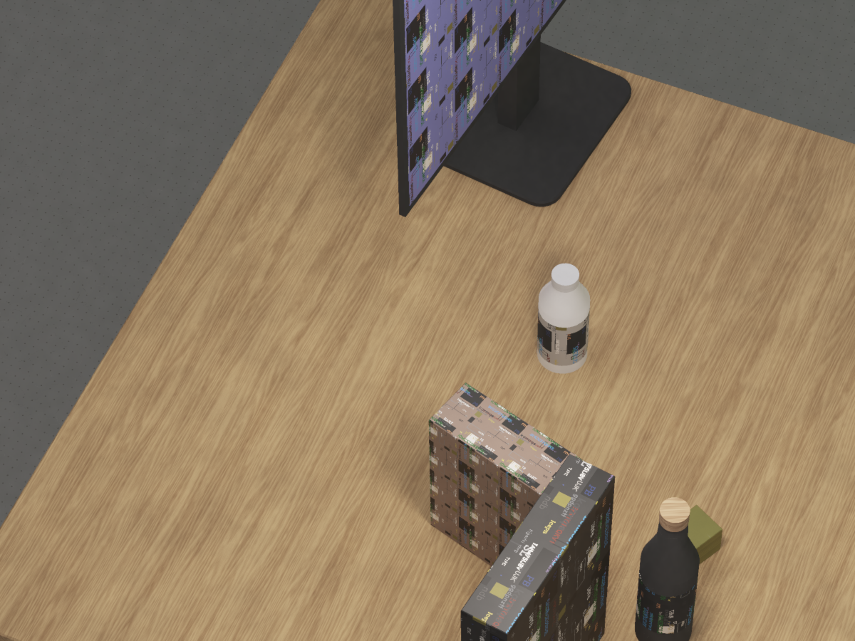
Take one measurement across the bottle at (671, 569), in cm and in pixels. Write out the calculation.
Actual size ≈ 5.8 cm
Edges: (640, 567), (697, 572)
Size in the image = sqrt((697 - 640)^2 + (572 - 567)^2) = 57 px
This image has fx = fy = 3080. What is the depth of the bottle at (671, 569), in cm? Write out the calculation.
Depth = focal length * actual size / size in the image = 3080 * 5.8 / 57 = 313.4 cm
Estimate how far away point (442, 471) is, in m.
3.210
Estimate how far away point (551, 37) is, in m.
4.952
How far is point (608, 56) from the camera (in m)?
4.926
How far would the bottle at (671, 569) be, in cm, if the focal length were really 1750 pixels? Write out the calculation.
Depth = focal length * actual size / size in the image = 1750 * 5.8 / 57 = 178.1 cm
